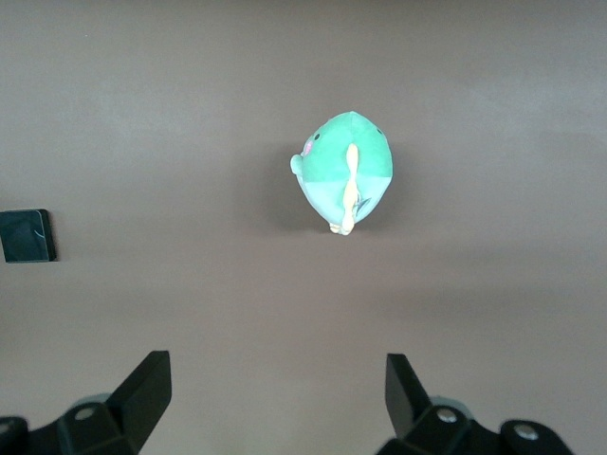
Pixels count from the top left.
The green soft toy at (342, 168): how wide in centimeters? 11.3cm.
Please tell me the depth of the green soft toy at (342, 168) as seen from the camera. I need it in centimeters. 38.5cm.
